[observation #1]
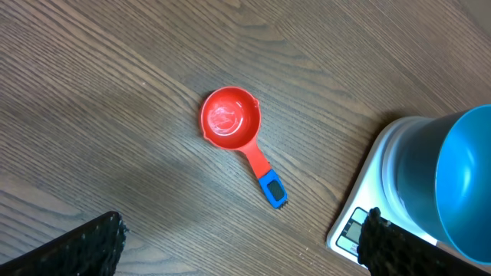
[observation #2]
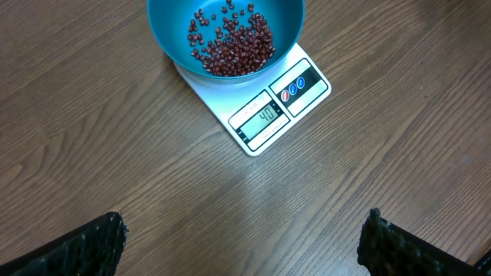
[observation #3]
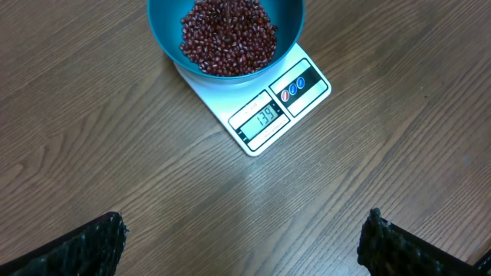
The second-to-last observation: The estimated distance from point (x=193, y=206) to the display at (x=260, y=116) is 5.9 in.
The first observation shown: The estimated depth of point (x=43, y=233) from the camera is 9.1 in.
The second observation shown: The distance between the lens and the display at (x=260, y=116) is 13.2 in.
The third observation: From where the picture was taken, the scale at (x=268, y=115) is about 13.3 in away.
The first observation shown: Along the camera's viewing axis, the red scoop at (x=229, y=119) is 10.7 in out.
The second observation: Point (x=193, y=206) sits 13.1 in from the camera.
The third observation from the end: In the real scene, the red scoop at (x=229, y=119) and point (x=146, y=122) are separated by 3.4 in, point to point.
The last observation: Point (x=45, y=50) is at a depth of 14.0 in.
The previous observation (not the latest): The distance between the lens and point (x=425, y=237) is 13.4 in.
